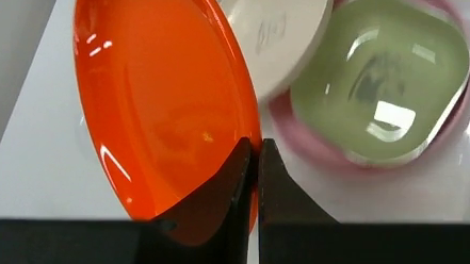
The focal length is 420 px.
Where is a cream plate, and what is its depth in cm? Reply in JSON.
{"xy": [280, 16], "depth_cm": 44.7}
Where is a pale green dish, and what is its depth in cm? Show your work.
Pixel: (382, 75)
Endpoints: (342, 152), (422, 9)
Apparent size = sqrt((422 - 342)**2 + (152 - 9)**2) = 164 px
Real size ~ 14.0 cm
Depth = focal length * real size / apparent size = 420 * 14.0 / 164 = 35.9 cm
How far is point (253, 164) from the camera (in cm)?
12.3
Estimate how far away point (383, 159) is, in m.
0.338
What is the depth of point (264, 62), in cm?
44.0
